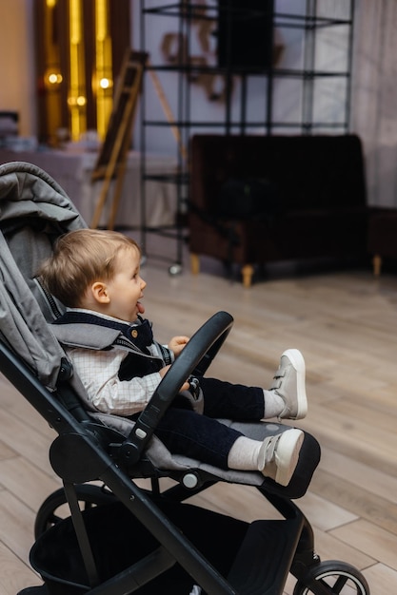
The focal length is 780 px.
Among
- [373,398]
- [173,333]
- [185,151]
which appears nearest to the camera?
[373,398]

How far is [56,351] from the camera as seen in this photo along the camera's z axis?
1.33m

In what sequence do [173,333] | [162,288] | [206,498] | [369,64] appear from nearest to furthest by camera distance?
[206,498]
[173,333]
[162,288]
[369,64]

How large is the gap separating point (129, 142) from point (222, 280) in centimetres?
166

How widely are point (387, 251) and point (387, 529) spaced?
11.0 ft

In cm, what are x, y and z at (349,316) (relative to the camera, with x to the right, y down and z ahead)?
(79, 10, 405)

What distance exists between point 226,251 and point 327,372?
1860 millimetres

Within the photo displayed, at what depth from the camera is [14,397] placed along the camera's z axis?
2.82 m

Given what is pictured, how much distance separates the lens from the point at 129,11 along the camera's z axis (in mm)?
8859

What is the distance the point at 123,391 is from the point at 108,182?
4.57m

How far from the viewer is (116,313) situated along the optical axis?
1.47 metres

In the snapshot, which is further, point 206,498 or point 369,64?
point 369,64

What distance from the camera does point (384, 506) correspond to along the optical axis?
2.03m

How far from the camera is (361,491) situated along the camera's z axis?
6.90 feet

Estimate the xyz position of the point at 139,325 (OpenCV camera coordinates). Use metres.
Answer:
(-0.11, 0.05, 1.45)

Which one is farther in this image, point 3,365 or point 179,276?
point 179,276

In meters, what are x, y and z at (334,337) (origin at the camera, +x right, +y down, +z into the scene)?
(0.63, 0.19, 3.63)

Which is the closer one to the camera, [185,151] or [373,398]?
[373,398]

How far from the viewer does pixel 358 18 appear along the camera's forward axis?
5.68m

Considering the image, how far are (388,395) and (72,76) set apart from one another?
8095mm

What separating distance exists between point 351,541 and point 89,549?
794 mm

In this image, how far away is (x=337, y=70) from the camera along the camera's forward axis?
5926 mm

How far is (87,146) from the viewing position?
25.0ft
